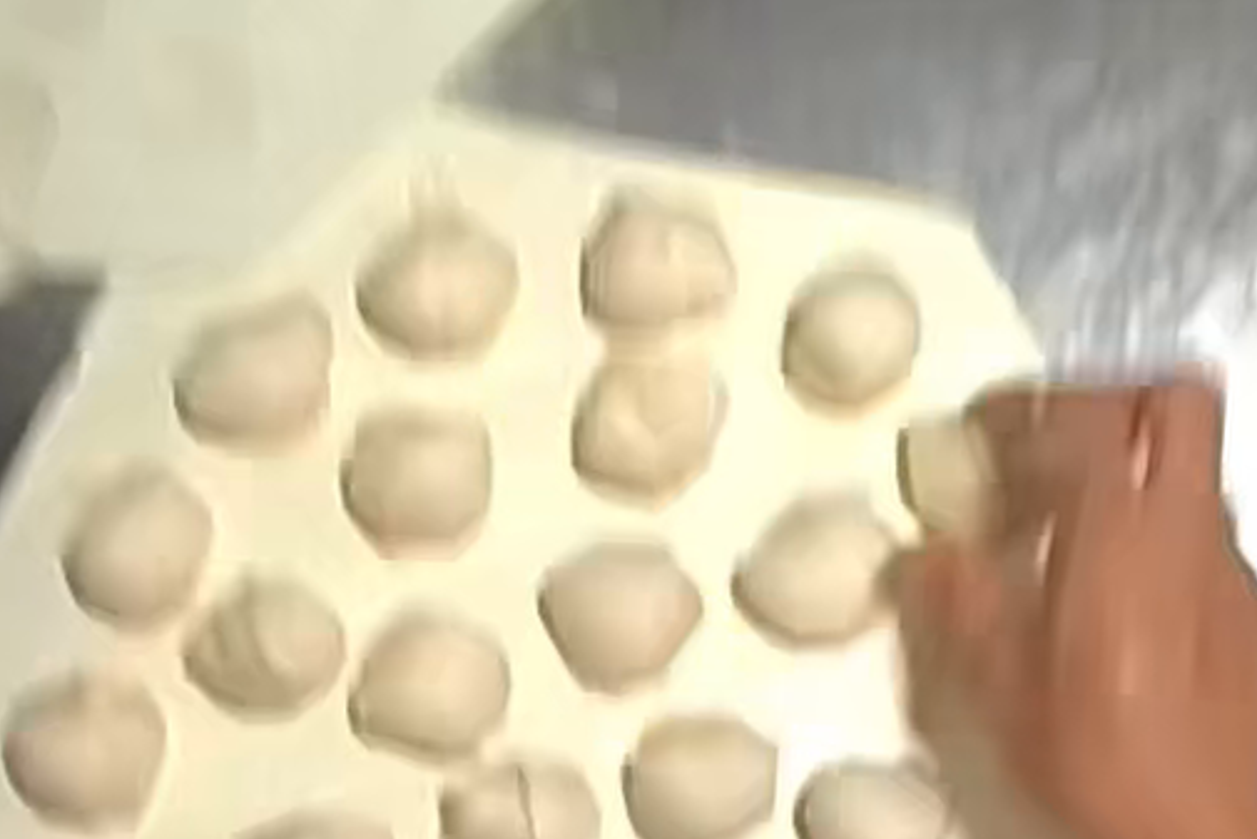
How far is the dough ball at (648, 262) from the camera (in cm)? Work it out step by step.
Edges: (579, 274), (736, 274)
True span ≈ 5.1 cm
Span in pixels = 736 - 579 = 157 px
Focal length ≈ 1910 px
Distance = focal length × true span / span in pixels = 1910 × 5.1 / 157 = 62.0 cm
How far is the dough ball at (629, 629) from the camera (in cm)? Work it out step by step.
Edges: (537, 608), (701, 608)
True span ≈ 5.4 cm
Span in pixels = 701 - 537 = 164 px
Distance = focal length × true span / span in pixels = 1910 × 5.4 / 164 = 62.9 cm
